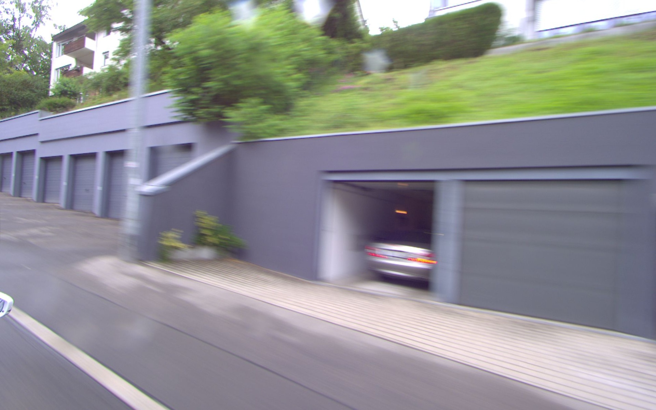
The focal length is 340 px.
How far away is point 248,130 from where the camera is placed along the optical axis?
8.56 meters

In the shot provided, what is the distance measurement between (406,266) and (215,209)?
4.86 metres

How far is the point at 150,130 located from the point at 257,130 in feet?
17.1

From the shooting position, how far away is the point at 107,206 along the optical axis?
43.9ft

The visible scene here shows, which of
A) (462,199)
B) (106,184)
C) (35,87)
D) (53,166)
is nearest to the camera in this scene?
(462,199)

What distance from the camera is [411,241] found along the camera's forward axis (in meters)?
7.89

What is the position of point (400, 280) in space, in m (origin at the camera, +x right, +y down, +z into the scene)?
(1.80, 1.61, 8.52)

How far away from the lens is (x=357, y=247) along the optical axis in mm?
9534

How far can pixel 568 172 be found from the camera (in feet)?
17.9

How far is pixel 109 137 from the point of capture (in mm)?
13059

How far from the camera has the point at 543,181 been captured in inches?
224

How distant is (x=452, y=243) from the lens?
6315 mm

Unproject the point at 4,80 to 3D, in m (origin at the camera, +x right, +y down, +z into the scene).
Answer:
(-26.08, -10.30, 27.05)

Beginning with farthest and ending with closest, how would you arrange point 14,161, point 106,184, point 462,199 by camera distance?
point 14,161, point 106,184, point 462,199

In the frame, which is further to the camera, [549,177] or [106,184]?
[106,184]

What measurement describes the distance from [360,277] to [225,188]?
4174mm

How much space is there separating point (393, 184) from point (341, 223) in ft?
5.33

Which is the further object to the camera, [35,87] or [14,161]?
[35,87]

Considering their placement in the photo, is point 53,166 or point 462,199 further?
point 53,166

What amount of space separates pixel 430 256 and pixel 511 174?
228 cm

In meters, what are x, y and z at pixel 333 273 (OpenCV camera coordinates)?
(0.10, 1.42, 8.35)

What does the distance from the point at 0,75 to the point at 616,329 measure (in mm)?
45780

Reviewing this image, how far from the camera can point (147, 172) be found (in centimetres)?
1180
